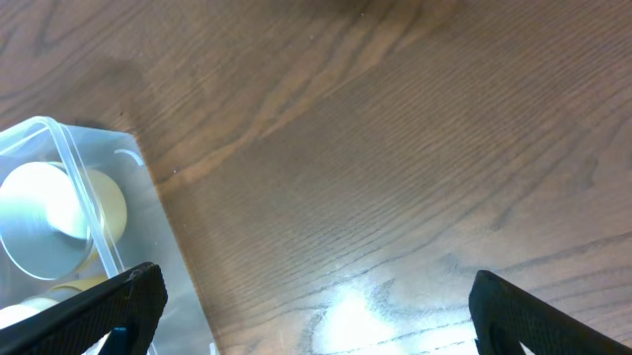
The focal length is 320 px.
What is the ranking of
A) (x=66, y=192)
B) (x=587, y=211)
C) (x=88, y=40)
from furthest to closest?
(x=88, y=40) → (x=66, y=192) → (x=587, y=211)

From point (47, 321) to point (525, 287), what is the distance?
326mm

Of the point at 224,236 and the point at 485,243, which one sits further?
the point at 224,236

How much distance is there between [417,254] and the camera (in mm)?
296

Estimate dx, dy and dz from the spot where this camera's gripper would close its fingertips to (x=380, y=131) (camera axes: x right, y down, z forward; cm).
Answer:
(6.2, -7.6, 19.9)

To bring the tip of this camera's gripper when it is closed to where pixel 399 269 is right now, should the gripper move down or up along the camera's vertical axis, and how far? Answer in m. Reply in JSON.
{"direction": "down", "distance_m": 0.053}

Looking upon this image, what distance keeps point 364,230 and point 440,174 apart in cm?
8.6

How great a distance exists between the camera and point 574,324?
0.205 ft

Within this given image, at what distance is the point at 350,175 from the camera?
0.998 feet

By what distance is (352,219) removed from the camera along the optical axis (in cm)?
30.8

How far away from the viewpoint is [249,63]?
1.043ft

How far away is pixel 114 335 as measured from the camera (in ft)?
0.259

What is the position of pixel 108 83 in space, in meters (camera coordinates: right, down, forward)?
(-0.233, -0.106, 0.362)

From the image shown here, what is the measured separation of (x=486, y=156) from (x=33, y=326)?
0.297 m

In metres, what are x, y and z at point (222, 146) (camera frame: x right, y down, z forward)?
(-0.094, -0.031, 0.334)

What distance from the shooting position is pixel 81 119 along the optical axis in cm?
37.6

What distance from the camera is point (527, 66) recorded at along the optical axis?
259 mm

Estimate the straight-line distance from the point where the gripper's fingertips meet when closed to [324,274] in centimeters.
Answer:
23.5

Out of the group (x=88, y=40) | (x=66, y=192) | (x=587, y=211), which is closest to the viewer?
(x=587, y=211)

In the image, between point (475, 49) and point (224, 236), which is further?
point (224, 236)

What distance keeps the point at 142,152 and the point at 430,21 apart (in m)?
0.323

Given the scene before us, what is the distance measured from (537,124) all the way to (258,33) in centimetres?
26.3

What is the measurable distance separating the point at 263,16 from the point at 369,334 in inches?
12.98

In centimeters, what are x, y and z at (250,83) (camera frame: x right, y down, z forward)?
(-6.3, -9.3, 32.0)

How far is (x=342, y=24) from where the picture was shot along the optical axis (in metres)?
0.292

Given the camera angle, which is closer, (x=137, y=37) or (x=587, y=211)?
(x=587, y=211)

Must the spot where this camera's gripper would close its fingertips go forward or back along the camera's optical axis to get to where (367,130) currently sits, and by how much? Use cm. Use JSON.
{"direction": "forward", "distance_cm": 20.2}
